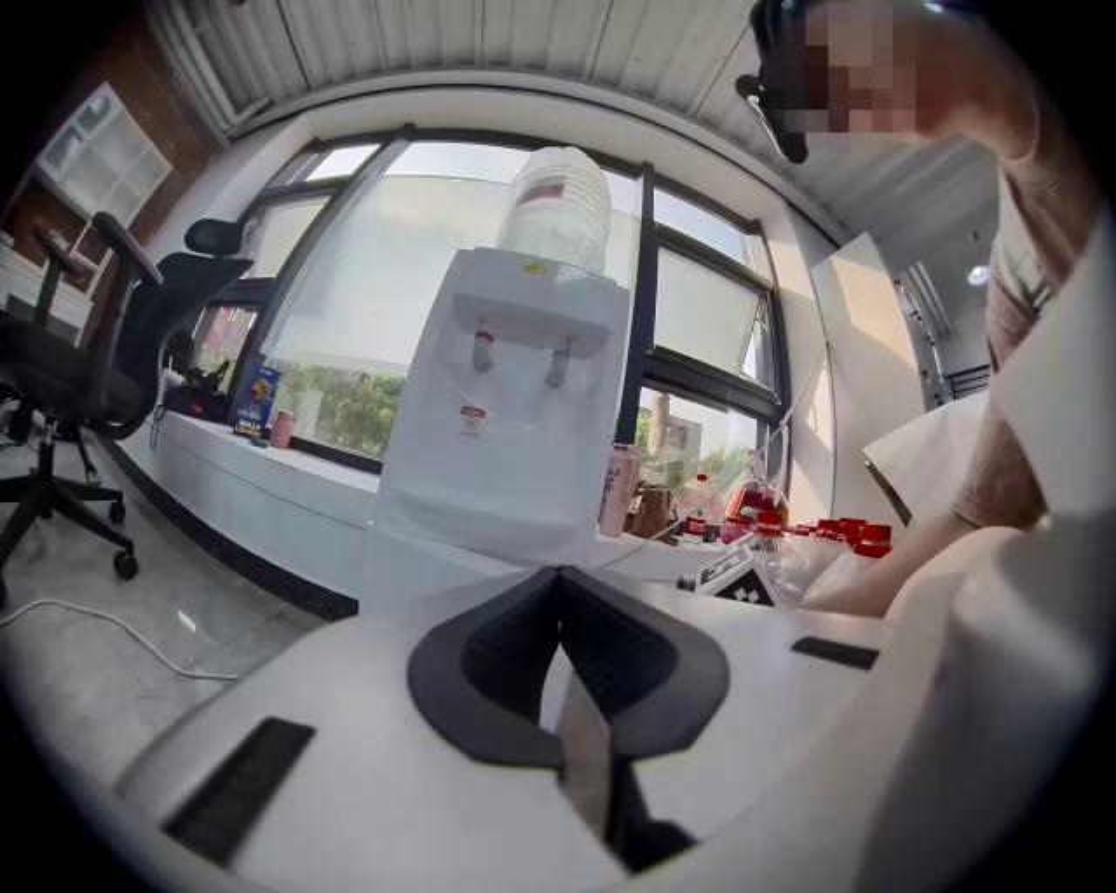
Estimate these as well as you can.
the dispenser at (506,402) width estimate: 0.300 metres
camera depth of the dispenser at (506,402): 0.372 metres
